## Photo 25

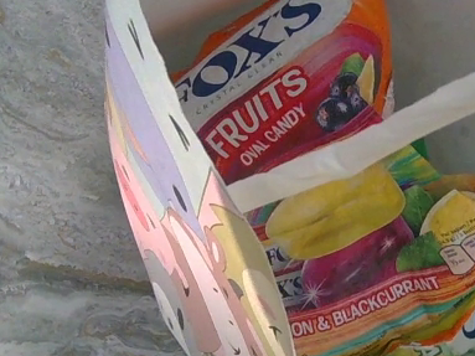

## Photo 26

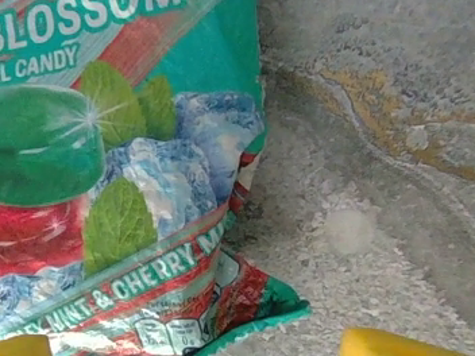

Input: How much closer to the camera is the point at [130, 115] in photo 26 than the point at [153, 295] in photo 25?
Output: 20.3 centimetres
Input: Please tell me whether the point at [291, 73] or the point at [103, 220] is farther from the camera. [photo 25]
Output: the point at [103, 220]
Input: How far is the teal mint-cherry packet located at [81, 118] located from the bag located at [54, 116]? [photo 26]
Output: 0.8 centimetres
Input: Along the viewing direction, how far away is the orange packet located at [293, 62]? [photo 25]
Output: 16.5 centimetres
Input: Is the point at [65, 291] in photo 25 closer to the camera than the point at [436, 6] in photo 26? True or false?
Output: false
